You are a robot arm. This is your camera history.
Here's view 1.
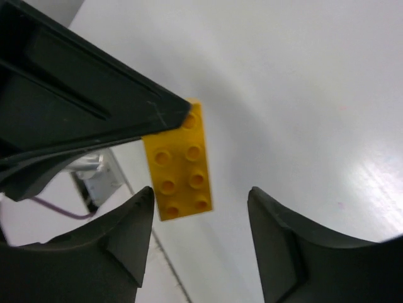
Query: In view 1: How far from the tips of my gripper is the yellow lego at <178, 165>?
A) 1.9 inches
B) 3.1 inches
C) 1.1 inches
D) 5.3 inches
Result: C
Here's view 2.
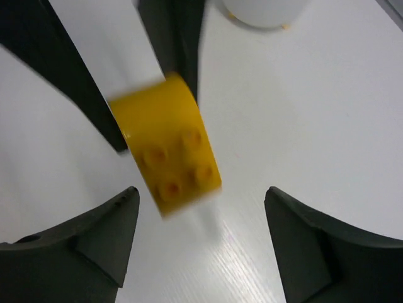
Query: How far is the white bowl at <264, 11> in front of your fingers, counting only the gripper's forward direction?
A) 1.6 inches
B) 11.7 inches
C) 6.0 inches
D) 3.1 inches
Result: B
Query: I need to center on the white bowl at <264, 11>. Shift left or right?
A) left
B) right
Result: B
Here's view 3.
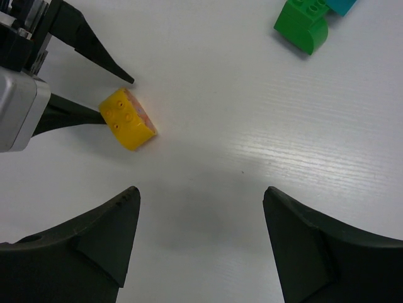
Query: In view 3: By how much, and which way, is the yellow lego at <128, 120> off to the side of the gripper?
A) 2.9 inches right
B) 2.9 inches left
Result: B
